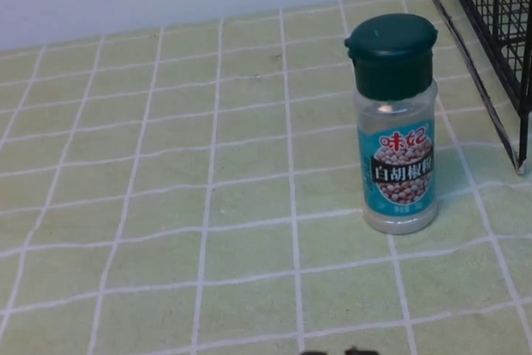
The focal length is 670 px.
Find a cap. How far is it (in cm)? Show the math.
Location: (391, 40)
Edge pixels: (384, 14), (407, 97)
Span in pixels = sqrt((407 - 384)**2 + (97 - 14)**2) = 86 px
Real span ~ 3.8 cm
Distance from the camera = focal length * real span / span in pixels = 670 * 3.8 / 86 = 29.6 cm
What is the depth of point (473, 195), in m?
0.354
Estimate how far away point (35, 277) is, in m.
0.348
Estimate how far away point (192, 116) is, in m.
0.447
